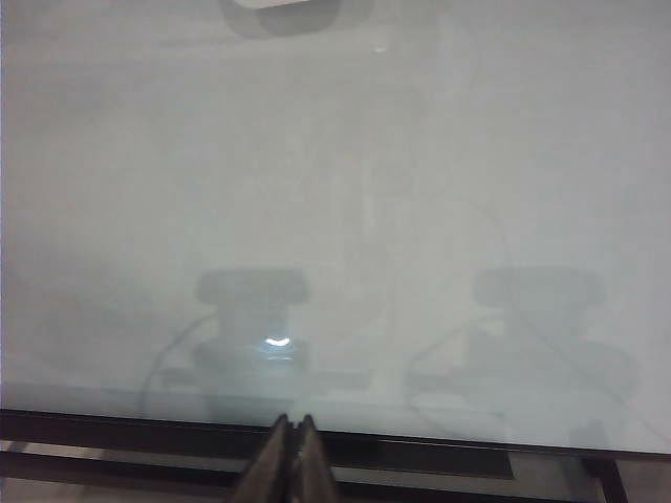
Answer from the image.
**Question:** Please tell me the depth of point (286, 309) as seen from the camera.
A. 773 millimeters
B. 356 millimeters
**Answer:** B

